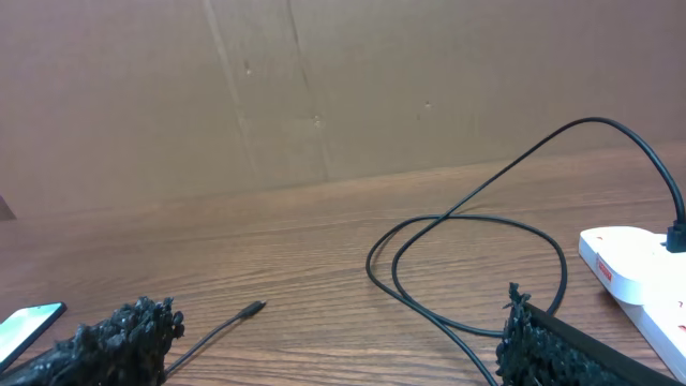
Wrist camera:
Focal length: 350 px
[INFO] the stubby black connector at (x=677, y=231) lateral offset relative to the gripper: 26.2cm to the right
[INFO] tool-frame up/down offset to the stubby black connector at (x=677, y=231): 6.8cm down
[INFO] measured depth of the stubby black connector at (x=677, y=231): 26.9cm
